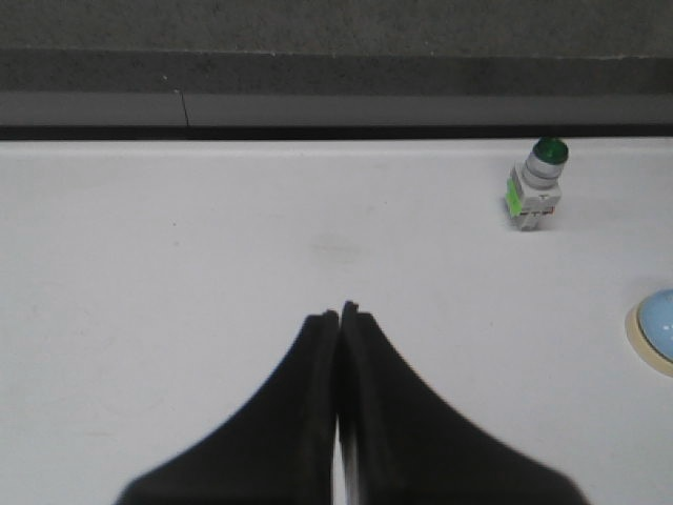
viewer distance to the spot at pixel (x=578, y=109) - 0.486 m
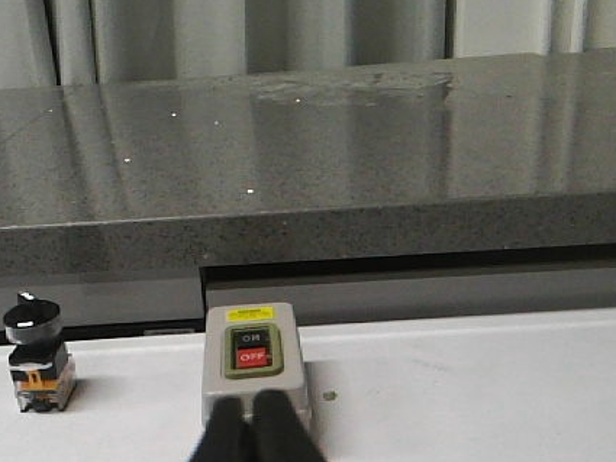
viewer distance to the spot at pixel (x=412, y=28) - 1.070 m
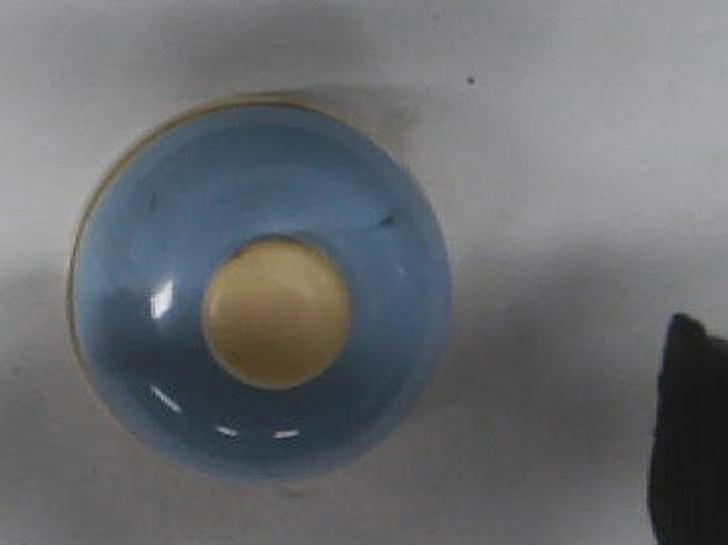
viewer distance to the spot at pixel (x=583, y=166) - 0.188 m
